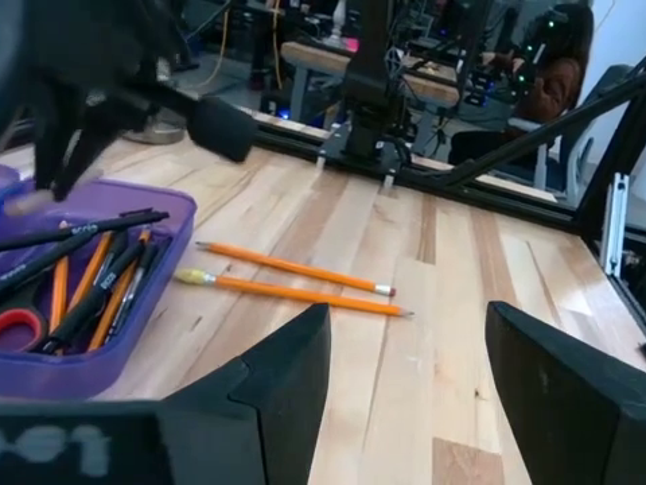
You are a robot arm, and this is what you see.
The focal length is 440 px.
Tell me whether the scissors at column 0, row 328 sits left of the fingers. Yes
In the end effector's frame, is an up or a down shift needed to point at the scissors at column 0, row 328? down
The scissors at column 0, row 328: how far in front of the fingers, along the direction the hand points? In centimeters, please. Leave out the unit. 13.6
